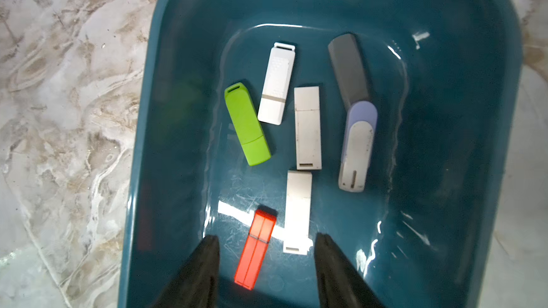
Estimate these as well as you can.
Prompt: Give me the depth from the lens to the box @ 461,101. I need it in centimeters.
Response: It's roughly 10.4 cm from the lens.

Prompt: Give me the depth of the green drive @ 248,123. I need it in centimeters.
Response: It's roughly 15.6 cm from the lens.

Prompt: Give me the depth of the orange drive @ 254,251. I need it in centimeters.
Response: It's roughly 16.1 cm from the lens.

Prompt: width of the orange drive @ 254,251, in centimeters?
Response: About 1.7 cm, judging by the image.

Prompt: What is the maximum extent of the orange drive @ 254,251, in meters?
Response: About 0.058 m, I think.

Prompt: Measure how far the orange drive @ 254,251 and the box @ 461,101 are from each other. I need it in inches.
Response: My estimate is 6.2 in.

